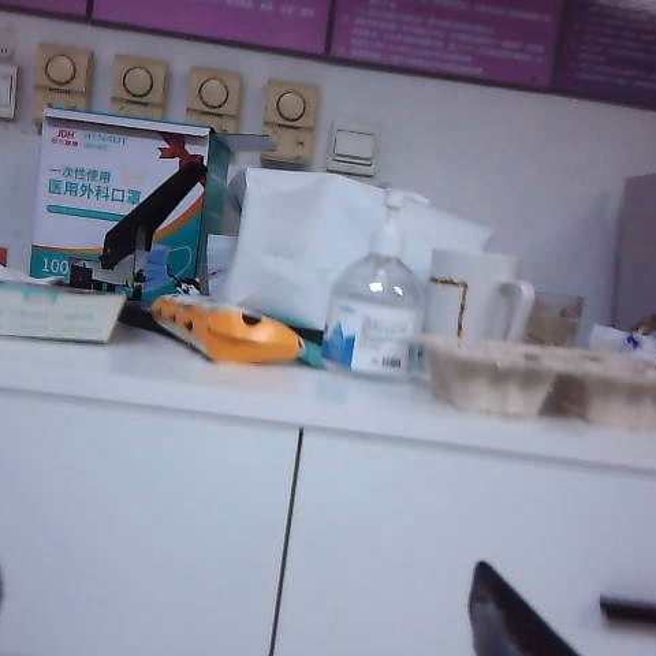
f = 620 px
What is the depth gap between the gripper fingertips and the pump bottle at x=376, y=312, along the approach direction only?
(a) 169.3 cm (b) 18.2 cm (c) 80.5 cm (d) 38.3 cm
d
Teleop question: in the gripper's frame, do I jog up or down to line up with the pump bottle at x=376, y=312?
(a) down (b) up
a
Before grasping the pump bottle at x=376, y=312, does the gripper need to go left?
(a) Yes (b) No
b
